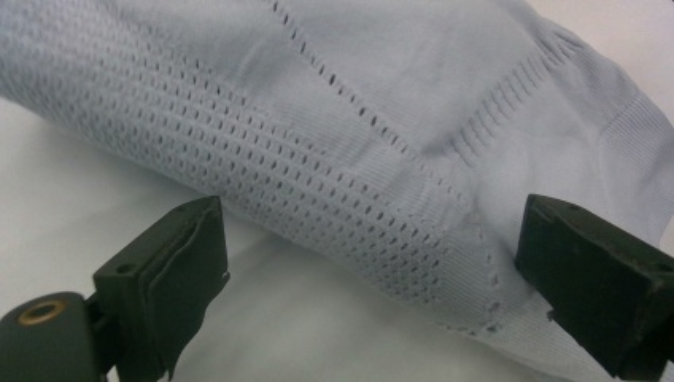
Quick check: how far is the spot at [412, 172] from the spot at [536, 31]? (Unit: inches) 4.5 inches
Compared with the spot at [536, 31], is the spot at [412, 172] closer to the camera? yes
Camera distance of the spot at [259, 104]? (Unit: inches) 3.2 inches
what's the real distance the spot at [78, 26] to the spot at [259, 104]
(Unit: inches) 1.7 inches
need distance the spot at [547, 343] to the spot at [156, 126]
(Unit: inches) 4.9 inches
